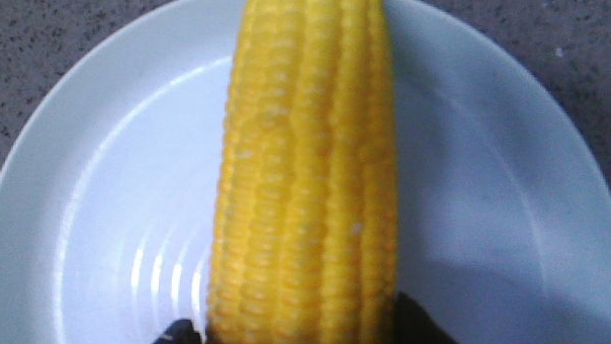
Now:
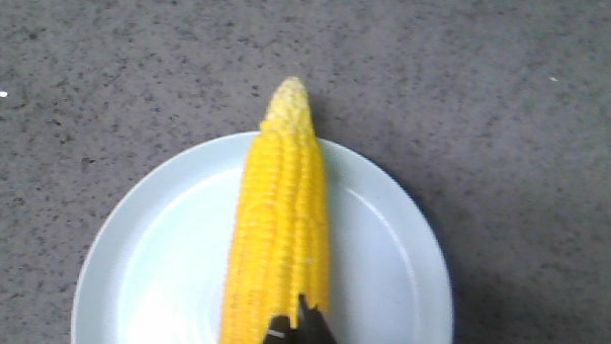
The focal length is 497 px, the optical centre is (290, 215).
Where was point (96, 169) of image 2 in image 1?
[4, 57]
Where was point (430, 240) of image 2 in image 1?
[585, 185]
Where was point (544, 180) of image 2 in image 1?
out of view
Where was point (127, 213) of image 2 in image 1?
[45, 131]
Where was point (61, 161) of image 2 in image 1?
out of view
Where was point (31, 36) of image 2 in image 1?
out of view
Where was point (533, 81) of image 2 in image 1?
out of view
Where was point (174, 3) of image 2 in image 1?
out of view
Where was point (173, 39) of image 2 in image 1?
out of view
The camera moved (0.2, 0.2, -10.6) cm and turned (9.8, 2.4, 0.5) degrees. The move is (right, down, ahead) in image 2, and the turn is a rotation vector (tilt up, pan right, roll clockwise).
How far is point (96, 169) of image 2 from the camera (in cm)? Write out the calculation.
Match in image 1: (4, 57)
Lens distortion: small
Without the rotation = (4, 57) rotated by (-9.8, -2.4, -0.5) degrees = (-14, 146)
Shift in x = -14 - 96 = -110 px
Pixels from centre = -14 - 290 = -304 px
Depth = (focal length · move right - pixels from centre · move ahead) / shift = (497 · 0.2 - (-304) · (-10.6)) / (-110) = (99.4 - 3222.4) / (-110) = -3123 / (-110) = 28.4 cm
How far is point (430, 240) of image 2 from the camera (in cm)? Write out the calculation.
Match in image 1: (585, 185)
Lens distortion: small
Without the rotation = (585, 185) rotated by (-9.8, -2.4, -0.5) degrees = (559, 268)
Shift in x = 559 - 430 = 129 px
Pixels from centre = 559 - 290 = 269 px
Depth = (focal length · move right - pixels from centre · move ahead) / shift = (497 · 0.2 - 269 · (-10.6)) / 129 = (99.4 - (-2851.4)) / 129 = 2950.8 / 129 = 22.9 cm
